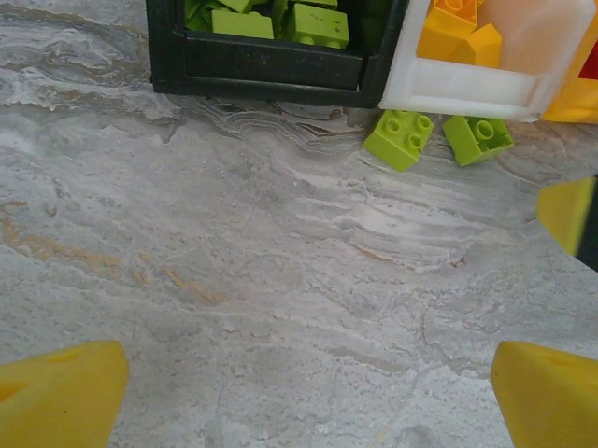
If the next step is grabbing the green lego near <397, 140>, which way, left or right in the camera image, should the gripper head?
Options: right | left
=> right
A puck slides from the white bin near <543, 32> horizontally toward the right border of the image. Will it go over the image's central vertical line?
Options: yes | no
=> no
Swiping the green lego near <397, 140> away from the gripper: right or left, from the camera's view?
Options: right | left
=> right
